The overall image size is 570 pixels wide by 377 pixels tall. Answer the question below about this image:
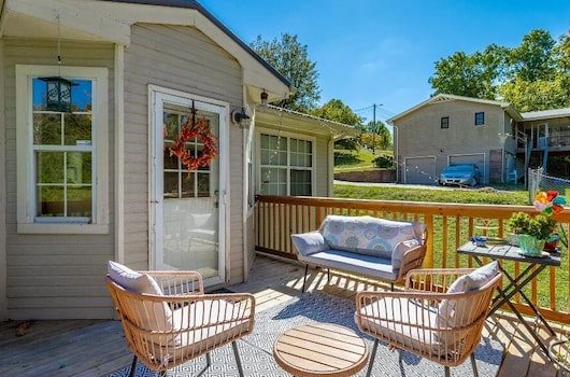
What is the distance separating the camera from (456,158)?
63.5ft

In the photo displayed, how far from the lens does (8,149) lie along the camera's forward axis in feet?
11.3

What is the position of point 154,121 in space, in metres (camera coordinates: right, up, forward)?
(-1.45, 0.75, 3.75)

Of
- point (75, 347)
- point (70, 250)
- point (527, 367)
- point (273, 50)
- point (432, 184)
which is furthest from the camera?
point (273, 50)

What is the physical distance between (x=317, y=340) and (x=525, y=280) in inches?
81.2

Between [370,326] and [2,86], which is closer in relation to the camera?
[370,326]

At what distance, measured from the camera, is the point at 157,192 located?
3.80 meters

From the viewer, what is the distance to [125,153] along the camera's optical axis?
3.54 m

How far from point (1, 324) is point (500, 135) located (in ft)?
67.9

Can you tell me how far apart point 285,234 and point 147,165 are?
2816 millimetres

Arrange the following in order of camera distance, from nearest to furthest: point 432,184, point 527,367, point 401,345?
point 401,345 < point 527,367 < point 432,184

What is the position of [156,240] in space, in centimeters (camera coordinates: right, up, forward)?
(-144, -59, 380)

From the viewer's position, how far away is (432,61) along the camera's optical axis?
31.5 metres

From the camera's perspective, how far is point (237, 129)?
454 cm

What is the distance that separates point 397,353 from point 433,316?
81cm

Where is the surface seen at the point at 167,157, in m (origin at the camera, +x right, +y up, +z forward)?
(-1.37, 0.36, 3.93)

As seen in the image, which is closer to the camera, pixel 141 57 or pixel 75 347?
pixel 75 347

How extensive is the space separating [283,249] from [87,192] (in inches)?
128

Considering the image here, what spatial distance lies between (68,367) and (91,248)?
1208 mm

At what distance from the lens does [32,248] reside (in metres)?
3.48

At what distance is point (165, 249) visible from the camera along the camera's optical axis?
393cm

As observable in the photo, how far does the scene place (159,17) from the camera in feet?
12.2
